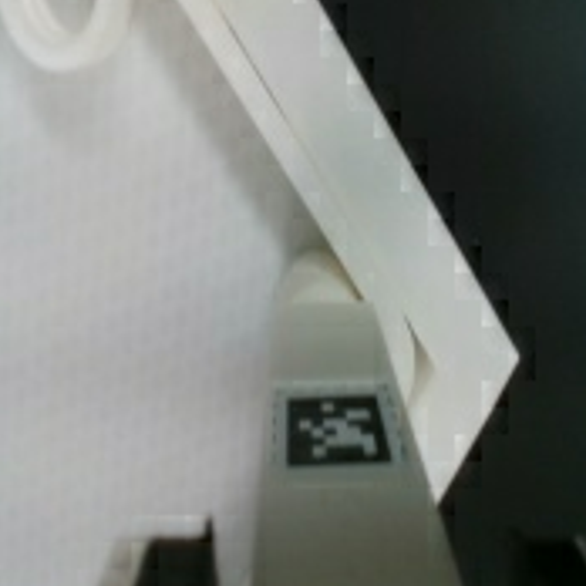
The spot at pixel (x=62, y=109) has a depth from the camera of 0.18 m.
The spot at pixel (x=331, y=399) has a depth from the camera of 0.12 m.
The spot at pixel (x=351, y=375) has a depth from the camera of 0.12 m.
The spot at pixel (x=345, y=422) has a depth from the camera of 0.11 m.
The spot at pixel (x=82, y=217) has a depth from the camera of 0.19 m.
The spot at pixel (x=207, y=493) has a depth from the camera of 0.20 m.
